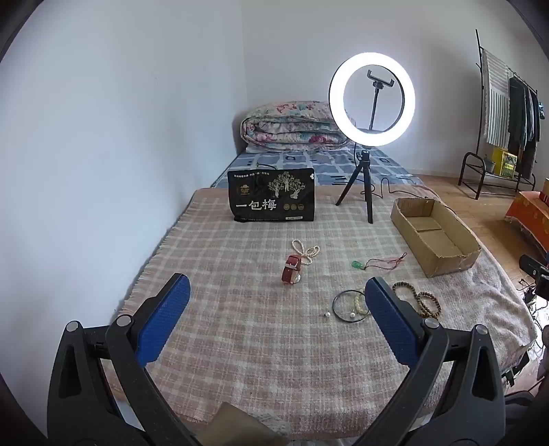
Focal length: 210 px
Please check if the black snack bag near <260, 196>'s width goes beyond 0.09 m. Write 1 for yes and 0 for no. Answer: 1
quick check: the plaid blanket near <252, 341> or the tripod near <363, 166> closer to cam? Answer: the plaid blanket
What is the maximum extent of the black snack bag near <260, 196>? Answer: roughly 0.235 m
